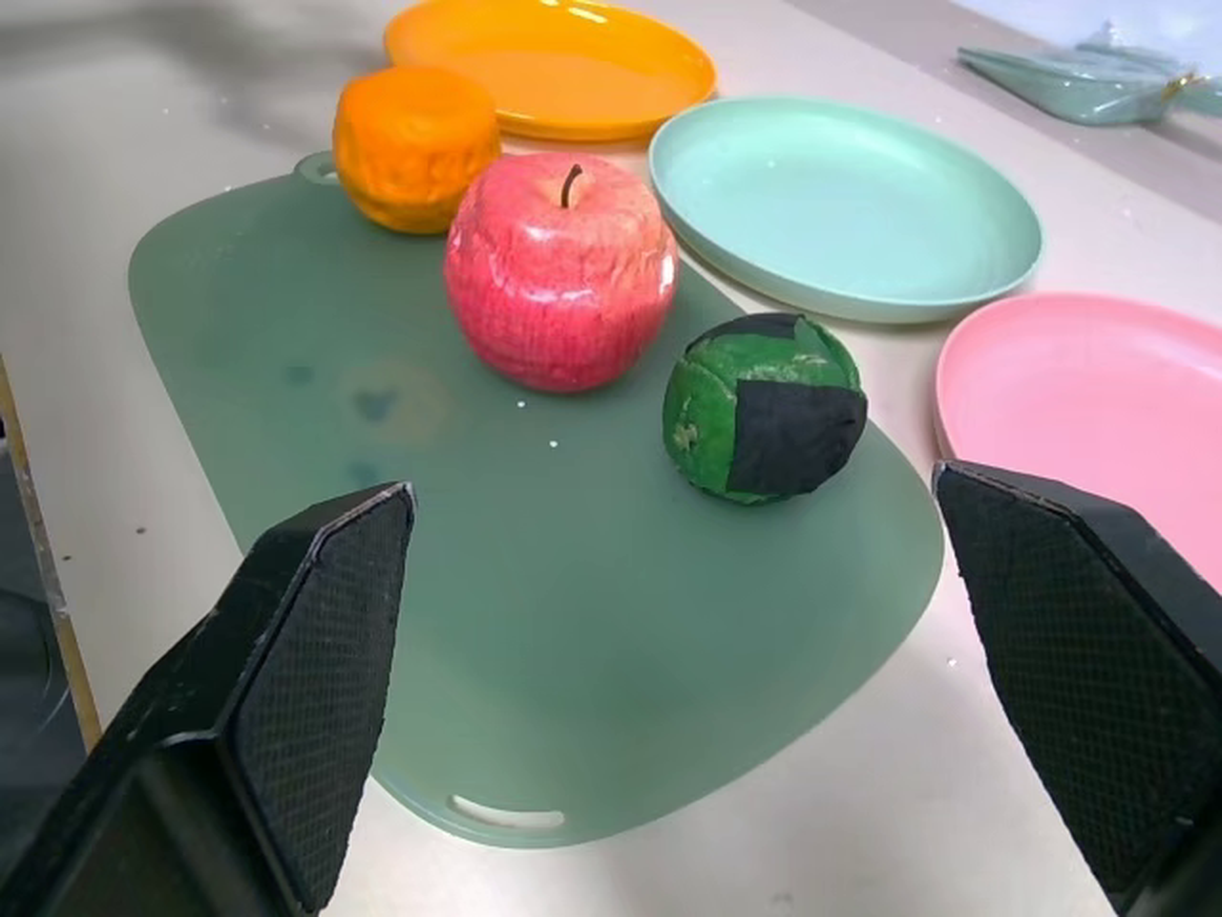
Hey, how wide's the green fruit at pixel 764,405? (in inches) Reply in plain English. I'd say 2.3 inches.
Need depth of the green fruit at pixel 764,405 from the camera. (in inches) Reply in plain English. Close to 8.4 inches.
